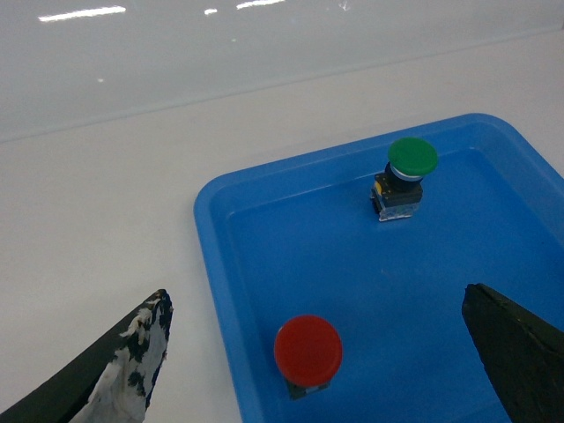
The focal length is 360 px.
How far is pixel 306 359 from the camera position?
195 millimetres

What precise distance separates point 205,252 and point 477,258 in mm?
233

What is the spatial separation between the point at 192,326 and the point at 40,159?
0.258 meters

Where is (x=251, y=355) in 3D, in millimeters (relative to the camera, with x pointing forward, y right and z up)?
(246, -27, -91)

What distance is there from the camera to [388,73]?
0.462 m

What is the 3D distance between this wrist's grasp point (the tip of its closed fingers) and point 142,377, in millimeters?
48

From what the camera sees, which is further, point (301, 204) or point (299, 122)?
point (299, 122)

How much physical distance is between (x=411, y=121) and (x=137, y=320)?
39.7 cm

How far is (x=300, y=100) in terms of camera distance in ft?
1.413

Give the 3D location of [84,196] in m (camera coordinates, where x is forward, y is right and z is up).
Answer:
(0.349, -0.203, 0.026)

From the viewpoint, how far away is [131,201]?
34.6 centimetres

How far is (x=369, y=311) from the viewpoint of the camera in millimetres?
288

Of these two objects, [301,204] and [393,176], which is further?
[301,204]

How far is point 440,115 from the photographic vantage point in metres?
0.418

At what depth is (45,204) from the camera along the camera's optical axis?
13.55 inches

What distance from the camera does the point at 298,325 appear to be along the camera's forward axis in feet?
0.673

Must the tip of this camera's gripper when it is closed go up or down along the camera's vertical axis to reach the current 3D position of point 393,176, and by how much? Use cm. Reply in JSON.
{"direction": "up", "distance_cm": 6.0}

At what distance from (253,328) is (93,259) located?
0.511ft

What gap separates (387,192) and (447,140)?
0.405 feet

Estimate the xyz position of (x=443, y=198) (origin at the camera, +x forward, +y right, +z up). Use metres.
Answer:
(0.348, 0.148, 0.024)

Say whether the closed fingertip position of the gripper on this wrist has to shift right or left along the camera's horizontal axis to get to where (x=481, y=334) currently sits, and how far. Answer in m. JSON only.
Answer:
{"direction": "right", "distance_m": 0.043}

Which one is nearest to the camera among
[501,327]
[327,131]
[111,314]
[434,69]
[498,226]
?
[501,327]

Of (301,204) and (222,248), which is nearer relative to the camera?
(222,248)

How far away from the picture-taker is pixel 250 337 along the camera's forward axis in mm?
263

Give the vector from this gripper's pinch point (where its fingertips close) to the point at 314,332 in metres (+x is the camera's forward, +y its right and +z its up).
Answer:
(0.103, 0.004, -0.040)

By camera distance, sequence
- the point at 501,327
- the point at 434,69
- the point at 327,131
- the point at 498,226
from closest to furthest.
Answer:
the point at 501,327, the point at 498,226, the point at 327,131, the point at 434,69

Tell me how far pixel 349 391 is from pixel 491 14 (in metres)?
0.536
